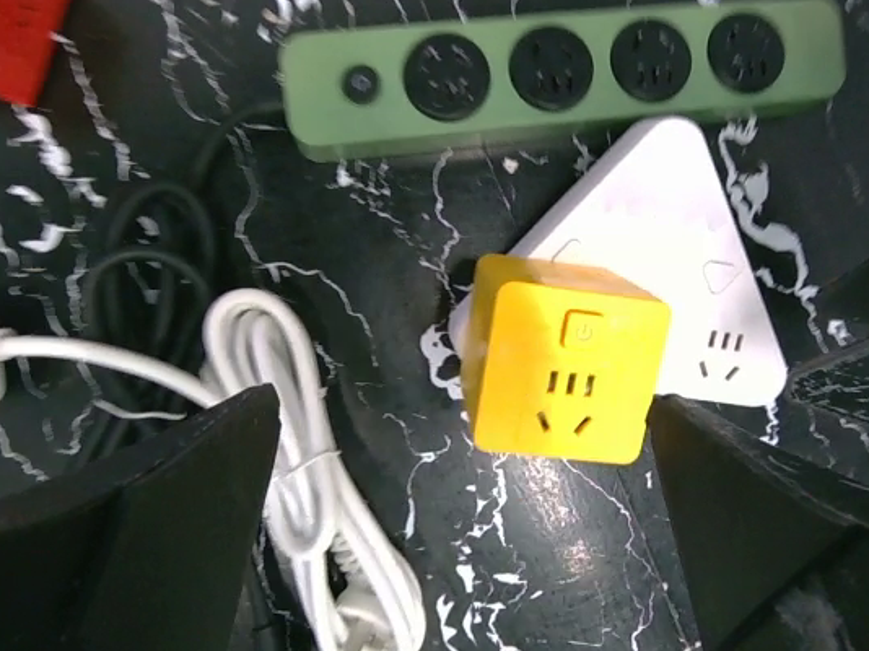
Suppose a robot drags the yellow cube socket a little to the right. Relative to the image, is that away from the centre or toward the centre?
away from the centre
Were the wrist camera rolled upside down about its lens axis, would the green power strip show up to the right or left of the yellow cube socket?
right
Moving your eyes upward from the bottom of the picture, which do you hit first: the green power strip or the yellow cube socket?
the yellow cube socket
